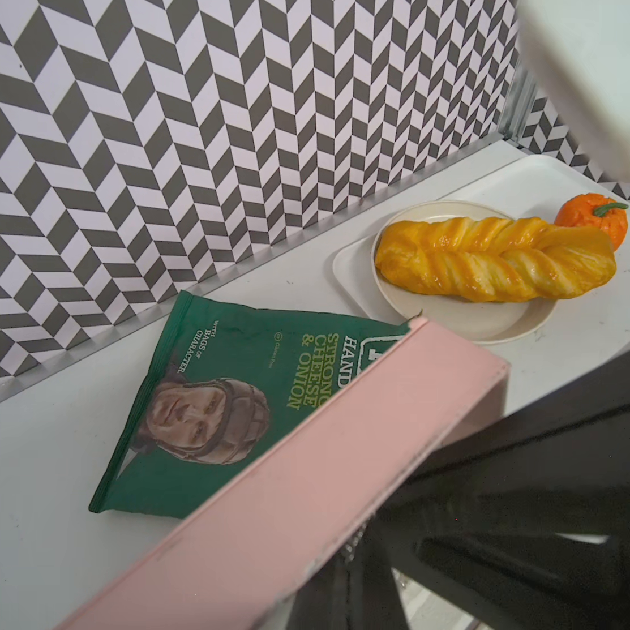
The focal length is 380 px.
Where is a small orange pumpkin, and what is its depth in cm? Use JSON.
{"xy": [594, 218], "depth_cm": 40.3}
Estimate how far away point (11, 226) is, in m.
0.293
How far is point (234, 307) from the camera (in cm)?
39.5
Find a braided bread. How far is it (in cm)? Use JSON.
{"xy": [496, 263], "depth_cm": 37.2}
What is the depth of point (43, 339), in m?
0.369
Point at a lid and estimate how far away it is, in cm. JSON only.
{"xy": [306, 467], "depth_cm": 8.9}
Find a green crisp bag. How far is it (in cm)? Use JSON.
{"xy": [218, 410], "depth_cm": 32.8}
